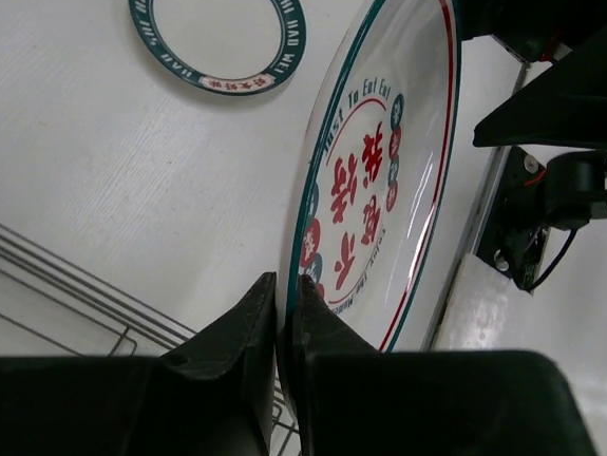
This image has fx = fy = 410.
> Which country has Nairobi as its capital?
Nairobi is the capital of Kenya.
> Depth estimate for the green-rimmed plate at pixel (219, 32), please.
About 476 mm.
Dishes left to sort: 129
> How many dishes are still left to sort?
129 dishes
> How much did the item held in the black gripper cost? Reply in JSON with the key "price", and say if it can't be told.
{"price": "can't tell from the photo"}
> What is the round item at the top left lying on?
A pale, flat surface
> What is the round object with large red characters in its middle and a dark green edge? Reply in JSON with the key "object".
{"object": "plate"}
